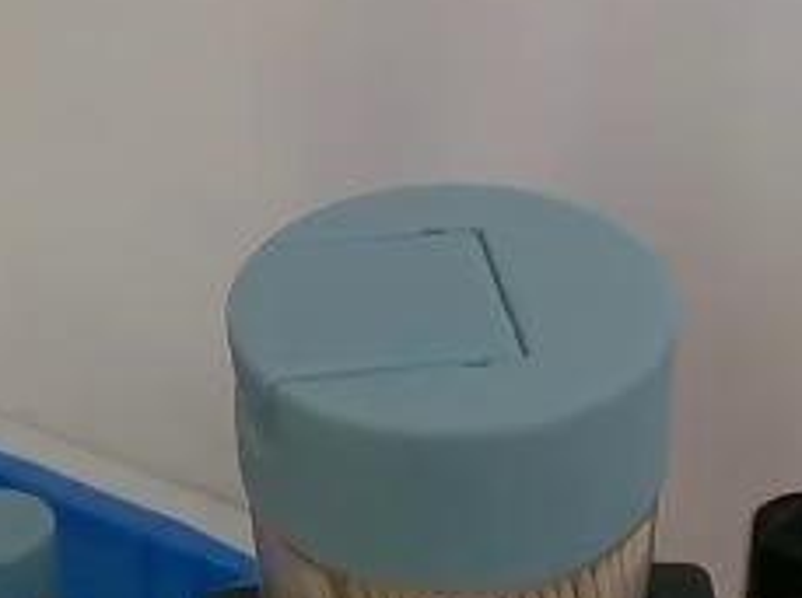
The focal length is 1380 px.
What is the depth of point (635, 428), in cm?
13.6
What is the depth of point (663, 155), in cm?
48.9
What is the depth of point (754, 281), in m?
0.482
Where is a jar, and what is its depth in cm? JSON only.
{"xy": [450, 354], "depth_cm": 13.5}
